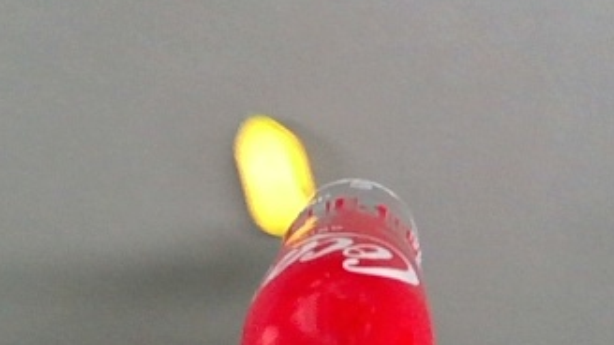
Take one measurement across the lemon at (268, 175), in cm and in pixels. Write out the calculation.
Actual size: about 5.1 cm
Edges: (239, 184), (309, 164)
Size in pixels = sqrt((309 - 239)^2 + (184 - 164)^2) = 73 px
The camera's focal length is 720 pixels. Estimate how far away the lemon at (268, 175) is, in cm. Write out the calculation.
Depth = focal length * actual size / size in pixels = 720 * 5.1 / 73 = 50.3 cm
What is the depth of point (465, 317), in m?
0.568
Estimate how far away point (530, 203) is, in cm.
55.4
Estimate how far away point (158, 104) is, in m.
0.525
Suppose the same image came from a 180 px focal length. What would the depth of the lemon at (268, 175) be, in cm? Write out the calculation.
Depth = focal length * actual size / size in pixels = 180 * 5.1 / 73 = 12.6 cm
